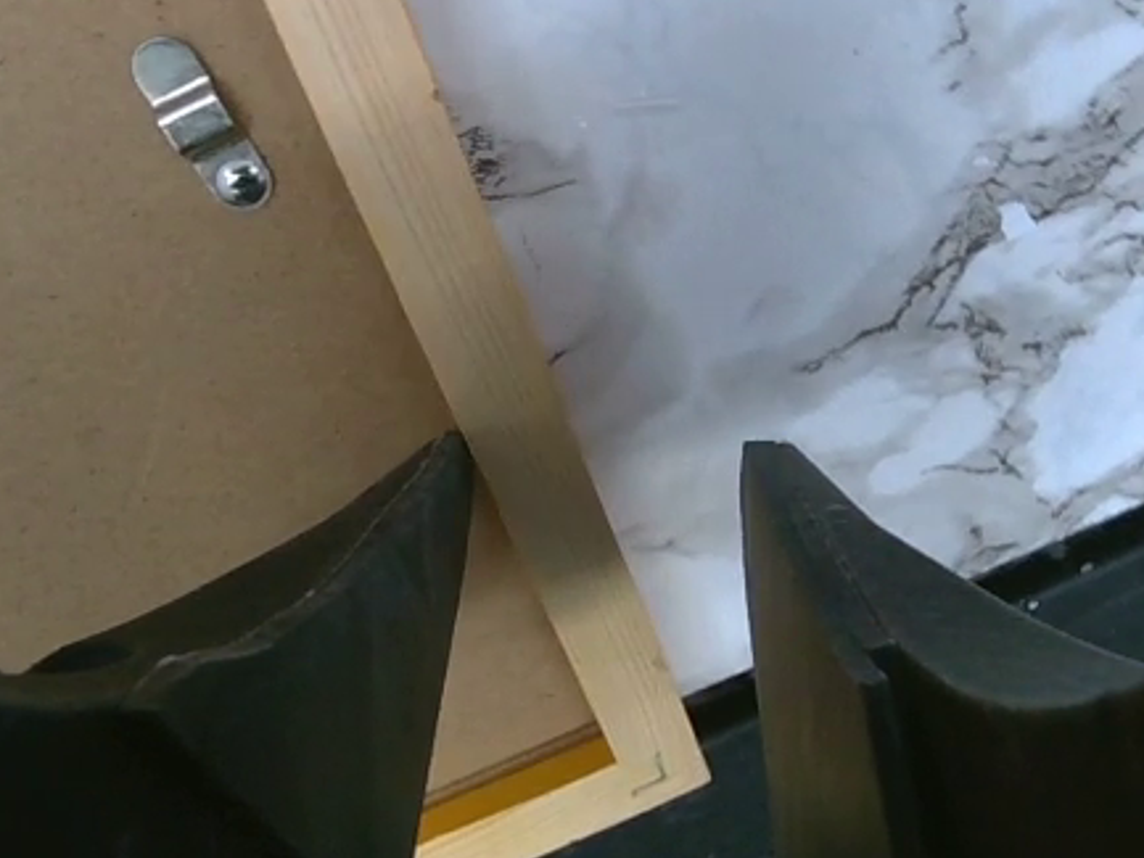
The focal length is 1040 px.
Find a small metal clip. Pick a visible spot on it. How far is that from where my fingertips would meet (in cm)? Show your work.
Where the fingertips would meet: at (612, 467), depth ≈ 14.9 cm
Small metal clip: at (170, 75), depth ≈ 12.3 cm
Forward = object depth − fingertip depth = 12.3 − 14.9 = -2.6 cm
Right of the fingertips ≈ -5.2 cm
Down from the fingertips ≈ -5.0 cm
Straight-line distance = √(forward² + right² + down²) = √((-2.6)² + (-5.2)² + (-5.0)²) = 7.7 cm
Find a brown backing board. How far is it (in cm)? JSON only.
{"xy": [88, 384], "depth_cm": 13.7}
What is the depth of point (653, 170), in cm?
15.5
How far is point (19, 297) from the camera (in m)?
0.13
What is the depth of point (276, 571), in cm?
9.5
